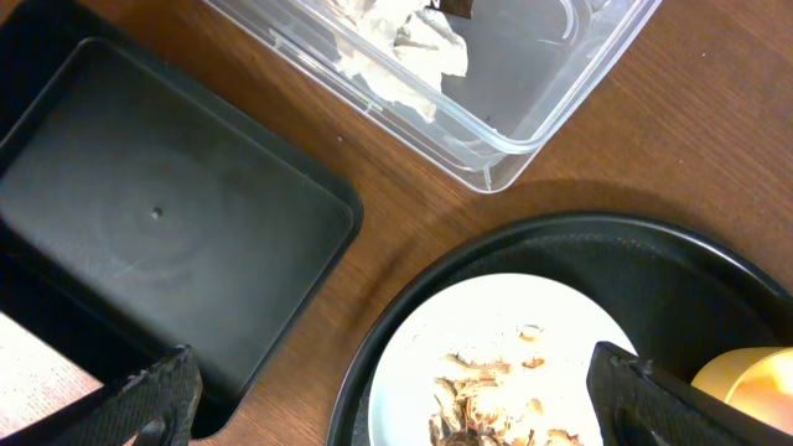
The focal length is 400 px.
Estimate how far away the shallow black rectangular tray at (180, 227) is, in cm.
26.4
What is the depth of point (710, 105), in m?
0.311
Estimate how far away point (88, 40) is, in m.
0.304
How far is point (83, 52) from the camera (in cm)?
30.5
